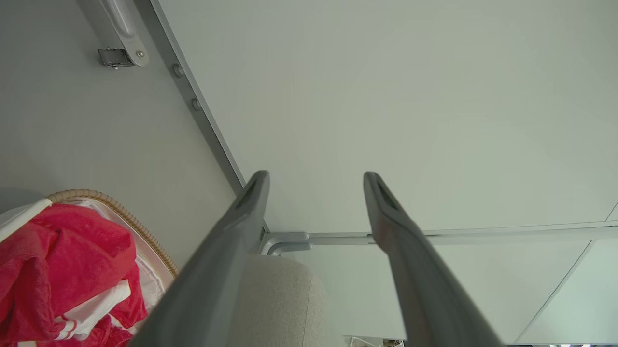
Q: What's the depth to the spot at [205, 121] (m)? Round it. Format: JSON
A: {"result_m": 0.75}
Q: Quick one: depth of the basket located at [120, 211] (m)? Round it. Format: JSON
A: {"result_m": 0.33}
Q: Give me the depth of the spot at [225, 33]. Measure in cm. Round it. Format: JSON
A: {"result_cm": 53}
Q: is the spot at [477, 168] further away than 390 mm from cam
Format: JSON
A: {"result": true}
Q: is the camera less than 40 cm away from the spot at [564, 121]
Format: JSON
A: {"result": false}
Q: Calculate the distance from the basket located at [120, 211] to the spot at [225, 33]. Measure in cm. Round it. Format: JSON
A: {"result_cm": 42}
